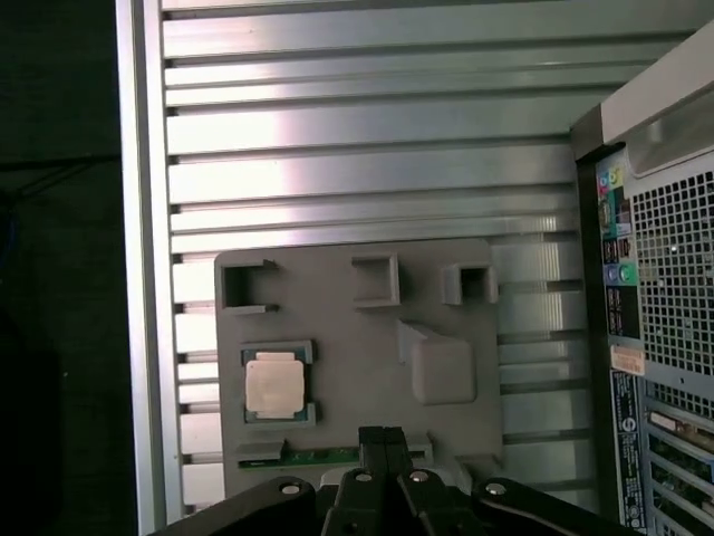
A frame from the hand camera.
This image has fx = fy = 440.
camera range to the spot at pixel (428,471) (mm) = 116
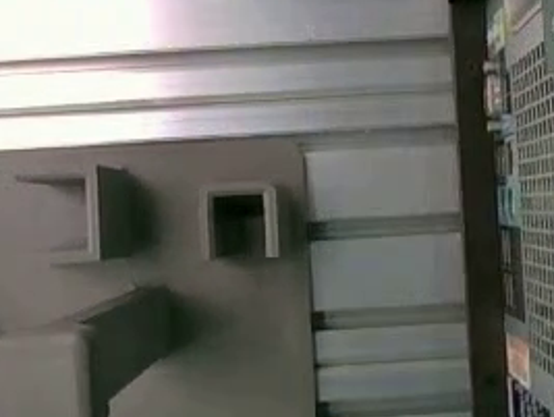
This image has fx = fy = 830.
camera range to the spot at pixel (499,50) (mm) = 323
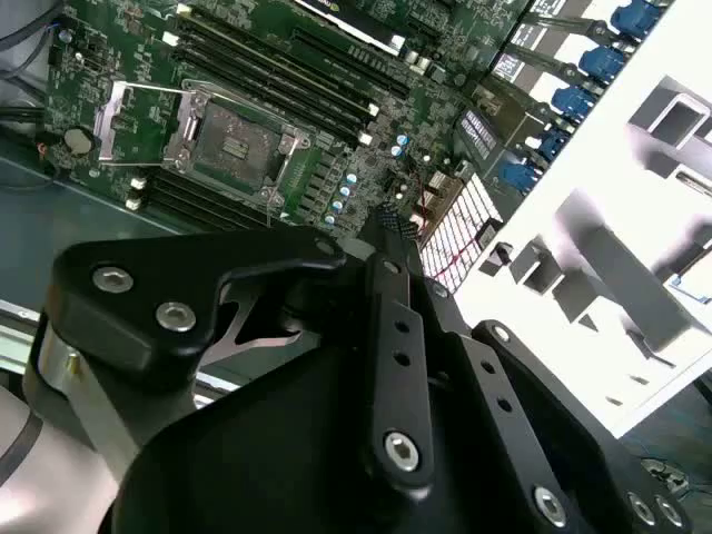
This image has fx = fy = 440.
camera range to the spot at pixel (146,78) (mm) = 322
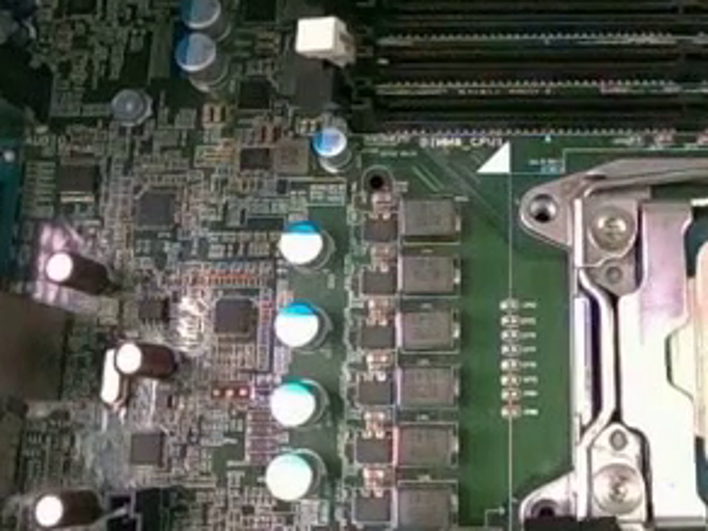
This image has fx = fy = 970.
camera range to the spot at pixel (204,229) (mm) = 192
